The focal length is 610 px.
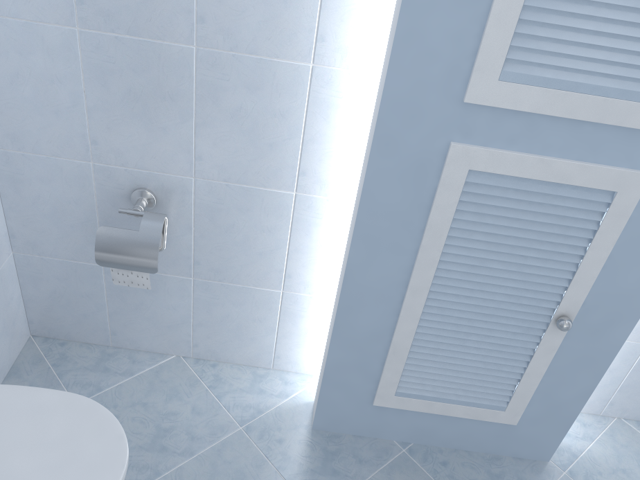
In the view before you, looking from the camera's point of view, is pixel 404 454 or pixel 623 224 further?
pixel 404 454

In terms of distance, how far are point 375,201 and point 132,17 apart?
0.64m

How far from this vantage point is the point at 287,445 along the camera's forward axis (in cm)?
172

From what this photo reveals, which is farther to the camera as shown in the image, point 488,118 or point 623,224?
point 623,224

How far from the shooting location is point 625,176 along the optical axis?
1206mm

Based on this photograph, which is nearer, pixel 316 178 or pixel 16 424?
pixel 16 424

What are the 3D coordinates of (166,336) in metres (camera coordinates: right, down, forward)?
(-0.47, 0.29, 1.87)

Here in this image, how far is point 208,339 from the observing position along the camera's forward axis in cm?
186

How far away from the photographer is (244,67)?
4.39 ft

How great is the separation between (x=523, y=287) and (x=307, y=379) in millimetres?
794

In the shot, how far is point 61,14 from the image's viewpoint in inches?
50.9

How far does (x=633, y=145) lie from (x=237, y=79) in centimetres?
82

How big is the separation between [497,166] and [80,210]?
3.45 feet

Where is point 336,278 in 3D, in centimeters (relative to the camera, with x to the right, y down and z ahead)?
(4, 11, 169)

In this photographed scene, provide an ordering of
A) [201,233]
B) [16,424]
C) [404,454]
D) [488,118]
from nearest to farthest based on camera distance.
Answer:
[488,118] < [16,424] < [201,233] < [404,454]

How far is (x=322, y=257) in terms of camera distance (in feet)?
5.39

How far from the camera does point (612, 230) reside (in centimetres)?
129

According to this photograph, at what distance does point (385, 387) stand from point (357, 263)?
1.39 feet

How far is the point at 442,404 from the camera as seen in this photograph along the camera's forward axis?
166 centimetres

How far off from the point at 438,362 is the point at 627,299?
0.47 metres

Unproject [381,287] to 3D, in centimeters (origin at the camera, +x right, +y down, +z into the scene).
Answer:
(14, 11, 143)

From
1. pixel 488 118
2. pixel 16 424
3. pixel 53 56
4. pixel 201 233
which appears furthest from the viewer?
pixel 201 233

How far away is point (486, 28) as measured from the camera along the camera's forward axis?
3.45 ft
